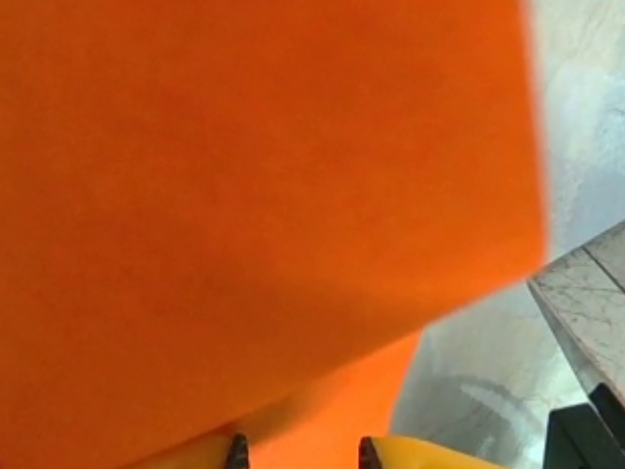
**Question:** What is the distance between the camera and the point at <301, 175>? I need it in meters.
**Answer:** 0.087 m

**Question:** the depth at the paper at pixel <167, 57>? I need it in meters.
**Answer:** 0.068 m

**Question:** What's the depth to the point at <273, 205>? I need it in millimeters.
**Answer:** 85 mm

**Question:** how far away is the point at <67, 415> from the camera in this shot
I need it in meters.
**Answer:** 0.073 m

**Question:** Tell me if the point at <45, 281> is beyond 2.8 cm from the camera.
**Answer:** Yes

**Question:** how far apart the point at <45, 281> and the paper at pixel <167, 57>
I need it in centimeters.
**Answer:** 2.2 cm

